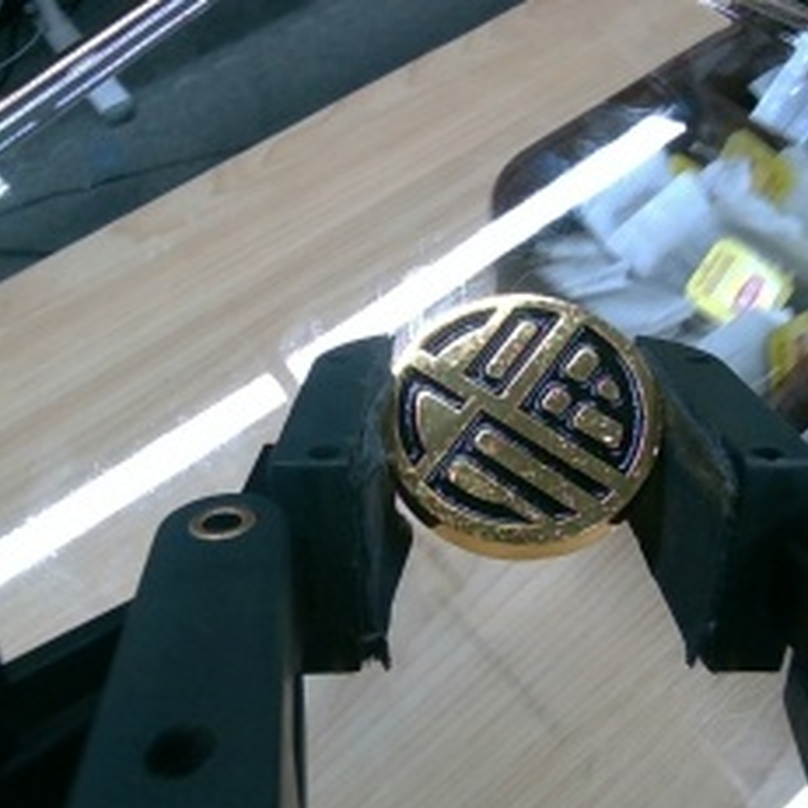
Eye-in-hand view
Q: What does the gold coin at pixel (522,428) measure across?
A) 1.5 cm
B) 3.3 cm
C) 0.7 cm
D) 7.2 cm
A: B
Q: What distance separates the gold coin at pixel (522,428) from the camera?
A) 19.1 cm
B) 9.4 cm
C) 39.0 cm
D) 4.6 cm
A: B
